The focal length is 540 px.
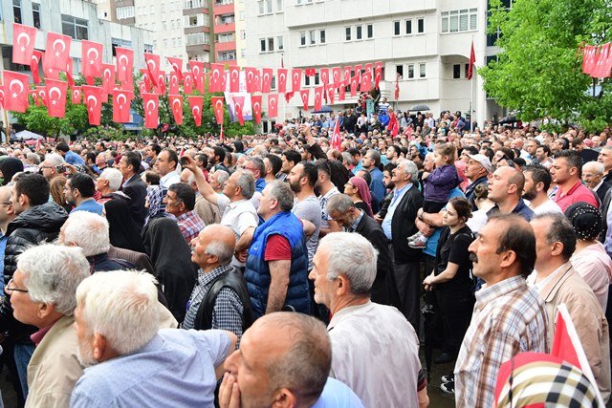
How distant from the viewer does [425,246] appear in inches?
237

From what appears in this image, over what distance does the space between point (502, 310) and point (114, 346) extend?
1.84 meters

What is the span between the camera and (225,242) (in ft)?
11.8

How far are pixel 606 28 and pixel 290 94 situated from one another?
1558cm

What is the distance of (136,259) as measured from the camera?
4.20 metres

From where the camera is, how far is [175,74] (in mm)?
19828

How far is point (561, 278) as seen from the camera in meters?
3.24

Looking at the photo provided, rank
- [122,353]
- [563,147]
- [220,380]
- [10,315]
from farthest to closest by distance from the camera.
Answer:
[563,147] → [10,315] → [220,380] → [122,353]

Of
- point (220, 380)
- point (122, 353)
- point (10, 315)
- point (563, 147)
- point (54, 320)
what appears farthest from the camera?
point (563, 147)

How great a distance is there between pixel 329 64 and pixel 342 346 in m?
47.5

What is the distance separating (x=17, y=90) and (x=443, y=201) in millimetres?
13123

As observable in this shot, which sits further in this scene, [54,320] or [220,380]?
[220,380]

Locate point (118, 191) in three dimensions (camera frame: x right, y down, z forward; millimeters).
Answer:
(-2166, -143, 6277)

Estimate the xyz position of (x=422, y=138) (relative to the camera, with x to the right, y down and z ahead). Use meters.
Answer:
(3.96, -2.25, 18.56)

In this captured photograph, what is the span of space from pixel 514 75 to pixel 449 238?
1484cm

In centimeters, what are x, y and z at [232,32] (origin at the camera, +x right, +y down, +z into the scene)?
(-887, -2076, 6606)

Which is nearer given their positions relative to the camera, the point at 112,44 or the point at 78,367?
the point at 78,367

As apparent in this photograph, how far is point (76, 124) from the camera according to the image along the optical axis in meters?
36.1

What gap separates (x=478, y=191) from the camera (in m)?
5.94

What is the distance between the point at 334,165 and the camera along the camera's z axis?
7738mm

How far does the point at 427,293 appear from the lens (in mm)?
5363

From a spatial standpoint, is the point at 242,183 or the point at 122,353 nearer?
the point at 122,353

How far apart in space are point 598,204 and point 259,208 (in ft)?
13.7
